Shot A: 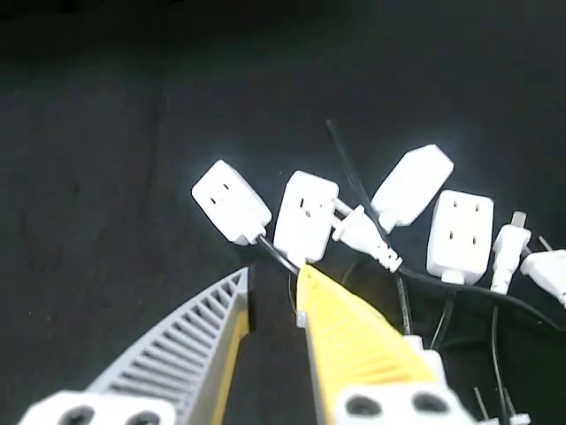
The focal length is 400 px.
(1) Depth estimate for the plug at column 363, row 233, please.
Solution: 8.7 inches
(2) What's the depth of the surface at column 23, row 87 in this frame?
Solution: 12.5 inches
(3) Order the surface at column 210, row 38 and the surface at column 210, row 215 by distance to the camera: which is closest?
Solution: the surface at column 210, row 215
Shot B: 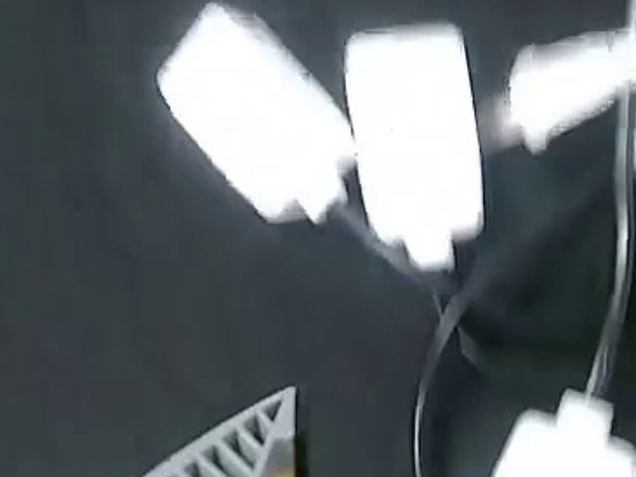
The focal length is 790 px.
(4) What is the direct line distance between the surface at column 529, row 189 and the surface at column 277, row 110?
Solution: 2.7 inches
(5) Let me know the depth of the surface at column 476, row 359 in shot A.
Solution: 8.1 inches
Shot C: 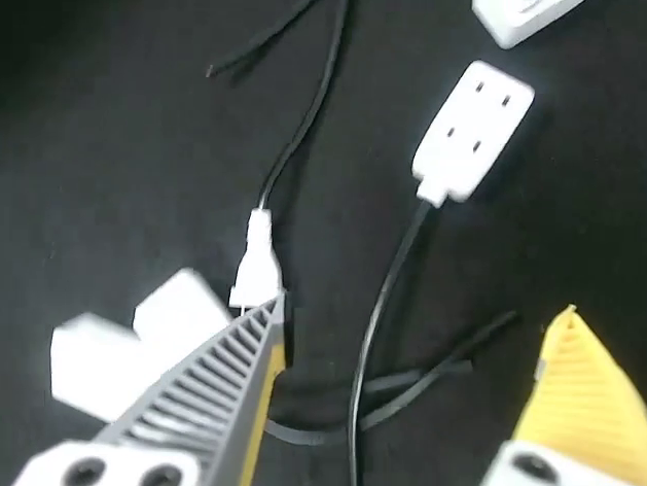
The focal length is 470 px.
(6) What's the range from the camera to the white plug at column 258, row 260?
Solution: 7.8 inches
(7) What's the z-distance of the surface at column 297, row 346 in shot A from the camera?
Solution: 8.4 inches
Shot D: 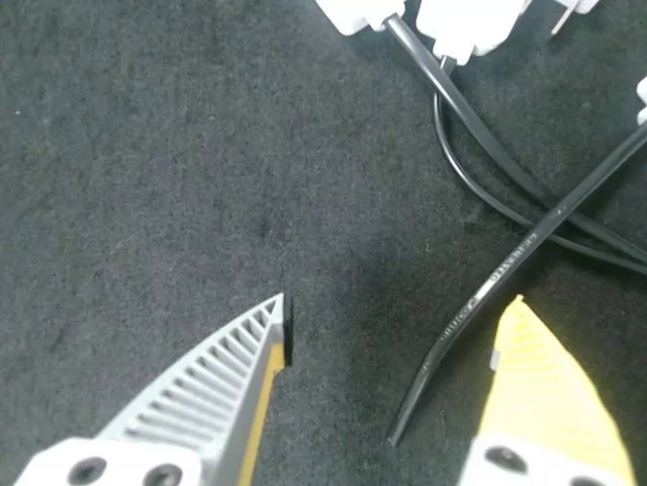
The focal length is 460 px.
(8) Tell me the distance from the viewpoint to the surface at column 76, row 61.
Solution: 6.7 inches
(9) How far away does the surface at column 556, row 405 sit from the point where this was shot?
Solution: 3.4 inches
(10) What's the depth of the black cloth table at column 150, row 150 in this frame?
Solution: 6.5 inches
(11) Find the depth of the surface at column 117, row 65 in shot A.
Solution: 12.8 inches
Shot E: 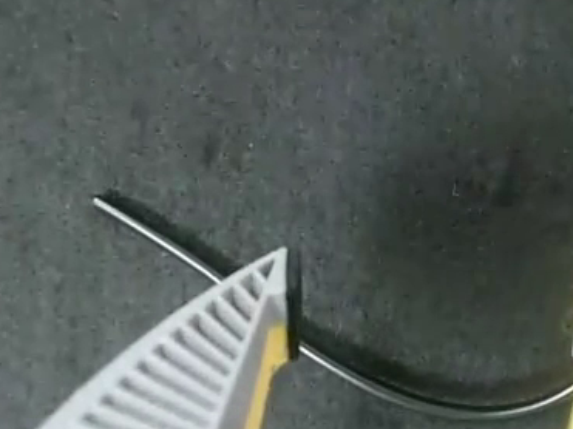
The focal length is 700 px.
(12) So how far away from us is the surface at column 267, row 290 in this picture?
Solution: 4.5 inches
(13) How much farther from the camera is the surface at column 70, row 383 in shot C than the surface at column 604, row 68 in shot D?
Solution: 1.9 inches
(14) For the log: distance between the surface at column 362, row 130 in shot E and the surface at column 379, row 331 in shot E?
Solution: 1.8 inches
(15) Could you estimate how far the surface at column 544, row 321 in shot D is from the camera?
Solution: 5.8 inches
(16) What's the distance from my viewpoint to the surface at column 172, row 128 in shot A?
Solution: 11.4 inches
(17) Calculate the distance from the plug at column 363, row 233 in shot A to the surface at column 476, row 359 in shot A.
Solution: 3.3 inches
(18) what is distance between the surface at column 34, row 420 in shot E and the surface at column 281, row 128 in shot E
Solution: 3.5 inches
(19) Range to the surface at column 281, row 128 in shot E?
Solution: 6.2 inches
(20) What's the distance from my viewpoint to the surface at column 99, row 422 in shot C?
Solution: 8.5 inches
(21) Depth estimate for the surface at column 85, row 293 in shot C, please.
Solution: 8.8 inches
